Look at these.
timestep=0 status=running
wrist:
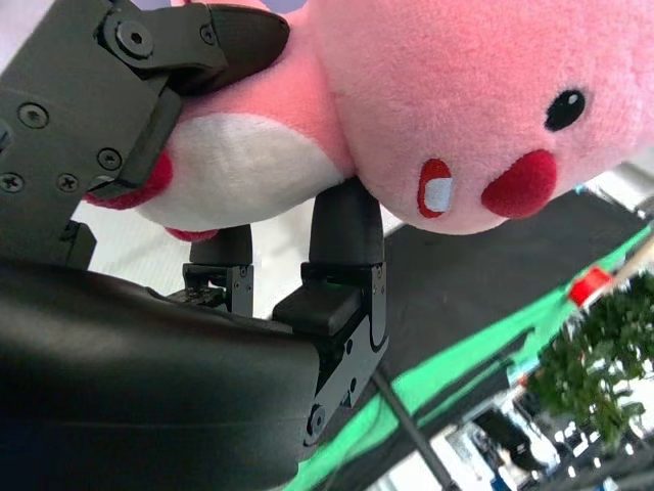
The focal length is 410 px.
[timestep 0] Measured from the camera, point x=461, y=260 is 81 cm away.
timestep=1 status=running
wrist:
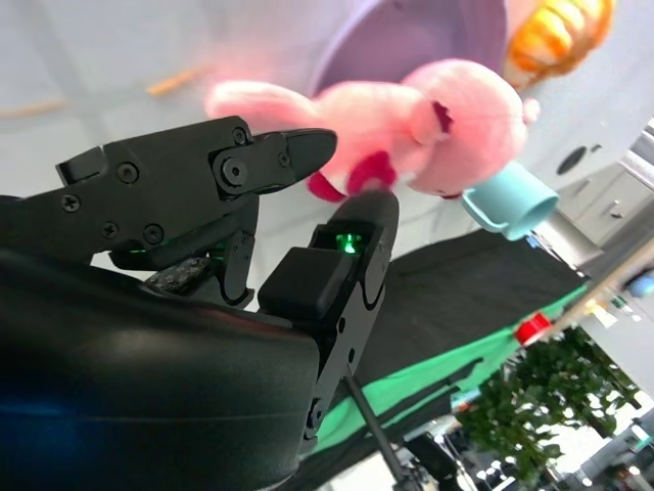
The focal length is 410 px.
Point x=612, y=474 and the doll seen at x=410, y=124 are 422 cm apart.
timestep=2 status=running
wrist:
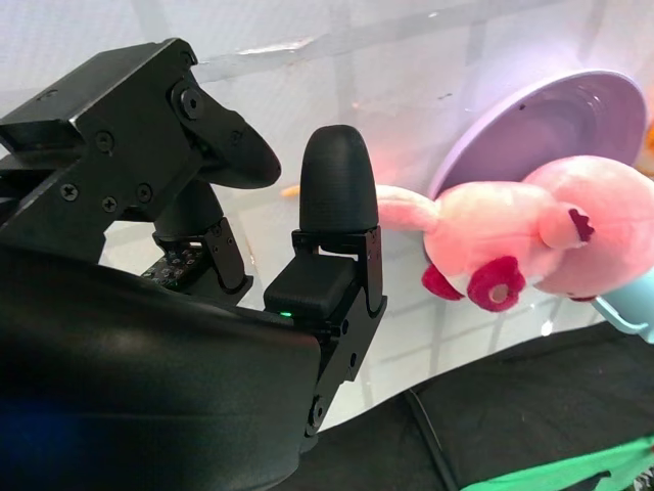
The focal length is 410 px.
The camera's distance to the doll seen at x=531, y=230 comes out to 25 cm.
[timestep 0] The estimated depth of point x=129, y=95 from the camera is 7 cm.
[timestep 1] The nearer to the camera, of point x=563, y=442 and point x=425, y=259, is point x=425, y=259.
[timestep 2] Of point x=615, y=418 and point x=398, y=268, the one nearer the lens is point x=398, y=268.
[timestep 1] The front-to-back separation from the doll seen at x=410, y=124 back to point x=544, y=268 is 75 cm.
